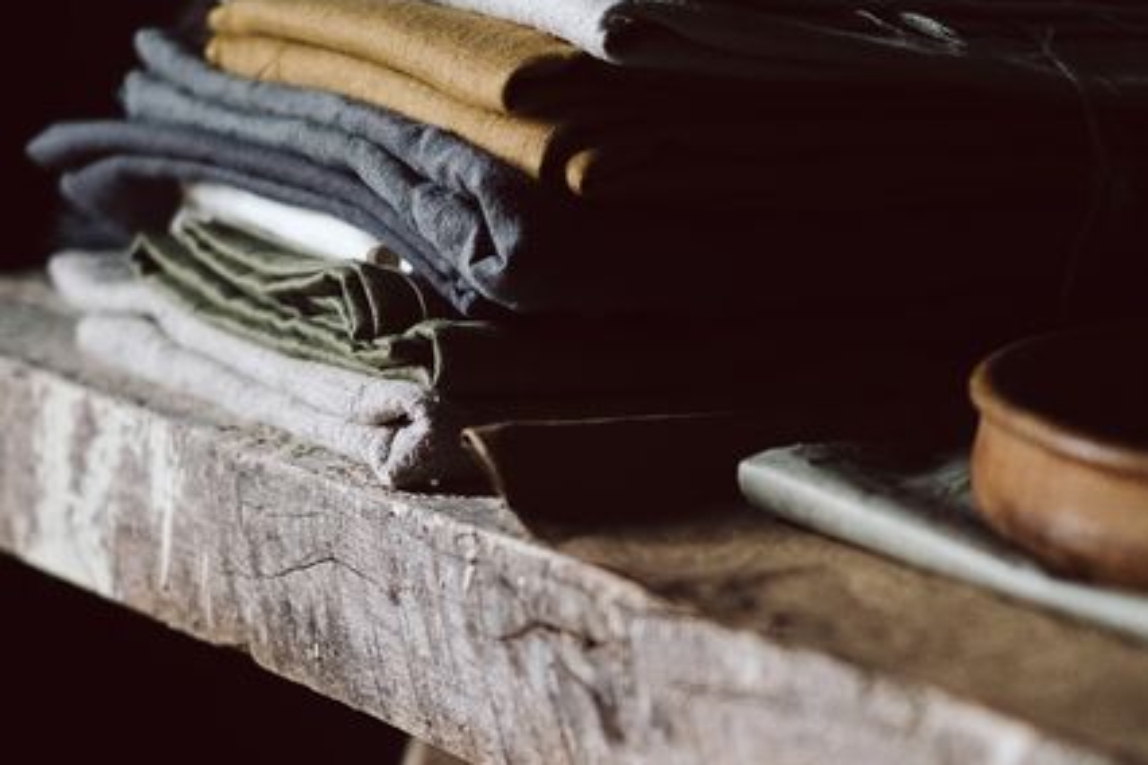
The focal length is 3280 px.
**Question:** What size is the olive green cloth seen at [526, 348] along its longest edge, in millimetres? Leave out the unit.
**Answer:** 287

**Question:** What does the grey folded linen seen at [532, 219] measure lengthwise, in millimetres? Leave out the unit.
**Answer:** 352

